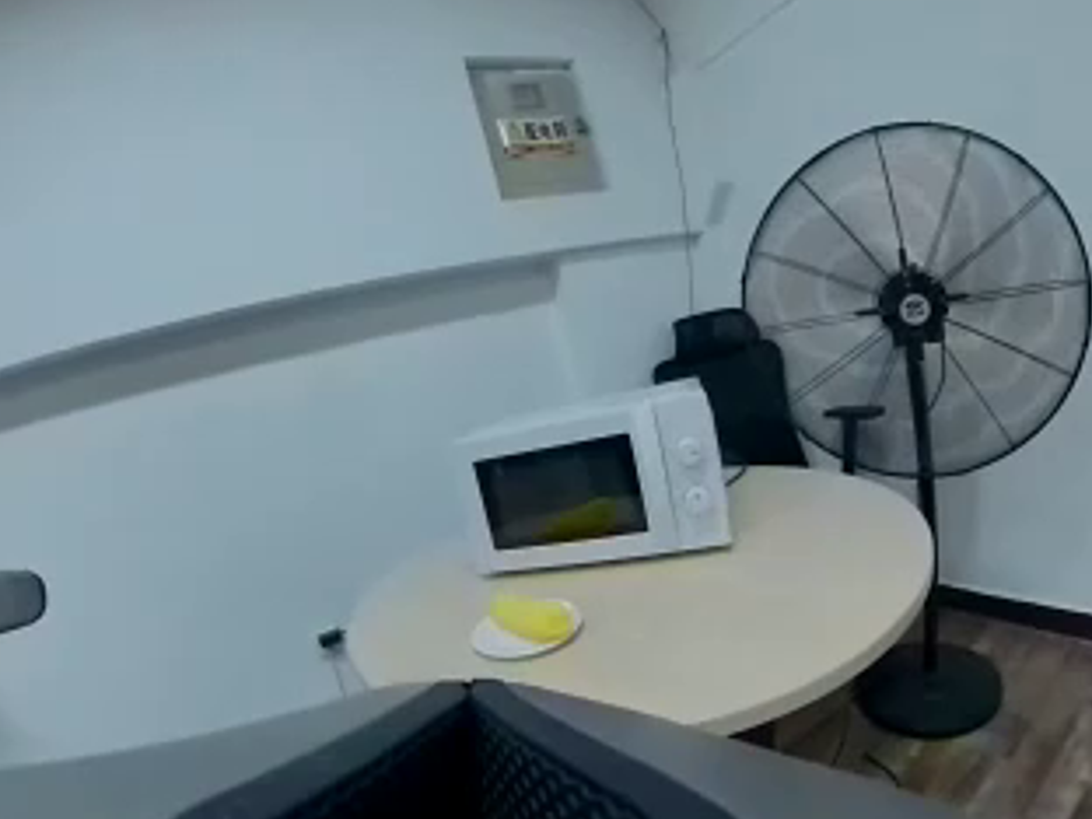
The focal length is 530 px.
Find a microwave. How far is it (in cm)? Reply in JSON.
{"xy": [621, 477], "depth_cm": 81.3}
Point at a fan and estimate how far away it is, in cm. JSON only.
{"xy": [915, 278], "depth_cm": 94.1}
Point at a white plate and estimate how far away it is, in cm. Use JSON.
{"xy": [488, 638], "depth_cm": 69.5}
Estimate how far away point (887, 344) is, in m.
1.061
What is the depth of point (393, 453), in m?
1.716
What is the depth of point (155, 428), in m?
1.479
